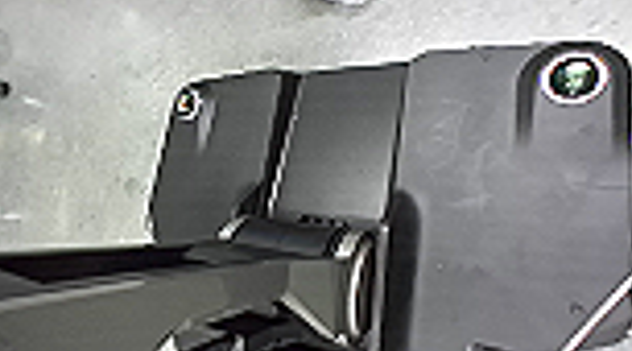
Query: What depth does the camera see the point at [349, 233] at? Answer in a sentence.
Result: The range from the camera to the point at [349, 233] is 0.390 m.
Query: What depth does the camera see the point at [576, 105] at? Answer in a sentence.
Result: The range from the camera to the point at [576, 105] is 0.391 m.
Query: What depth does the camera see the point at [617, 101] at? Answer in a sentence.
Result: The range from the camera to the point at [617, 101] is 0.377 m.
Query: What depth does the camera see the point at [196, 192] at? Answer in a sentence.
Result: The range from the camera to the point at [196, 192] is 0.587 m.
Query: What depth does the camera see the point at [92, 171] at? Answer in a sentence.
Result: The range from the camera to the point at [92, 171] is 1.156 m.
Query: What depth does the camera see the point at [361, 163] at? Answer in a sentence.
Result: The range from the camera to the point at [361, 163] is 0.512 m.
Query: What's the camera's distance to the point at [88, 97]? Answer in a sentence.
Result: The point at [88, 97] is at a depth of 1.211 m.
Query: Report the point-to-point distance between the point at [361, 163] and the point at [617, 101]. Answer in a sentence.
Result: The direct distance between the point at [361, 163] and the point at [617, 101] works out to 0.277 m.
